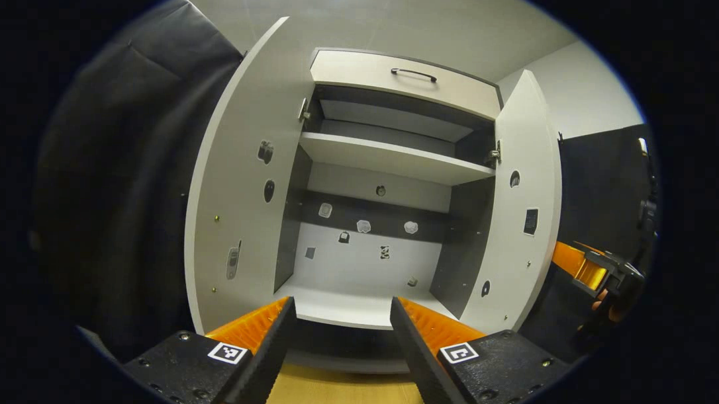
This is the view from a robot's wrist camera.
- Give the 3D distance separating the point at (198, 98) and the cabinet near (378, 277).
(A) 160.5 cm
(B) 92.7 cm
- B
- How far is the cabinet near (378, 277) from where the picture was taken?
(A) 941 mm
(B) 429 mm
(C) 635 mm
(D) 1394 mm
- C
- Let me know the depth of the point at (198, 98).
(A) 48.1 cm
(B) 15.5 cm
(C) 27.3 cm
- A
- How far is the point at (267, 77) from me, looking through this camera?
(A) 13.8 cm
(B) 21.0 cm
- B
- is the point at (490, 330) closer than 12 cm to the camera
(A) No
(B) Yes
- A
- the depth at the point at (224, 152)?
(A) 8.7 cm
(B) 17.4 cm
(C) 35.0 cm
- B
